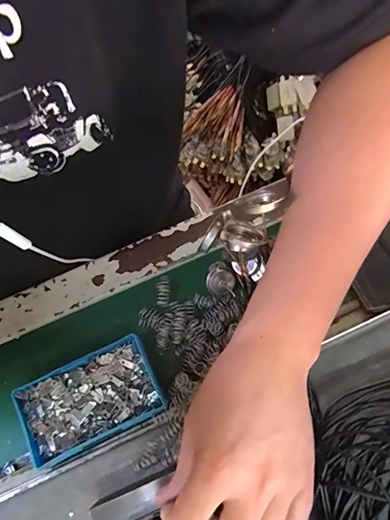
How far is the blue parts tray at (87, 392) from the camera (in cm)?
32.0
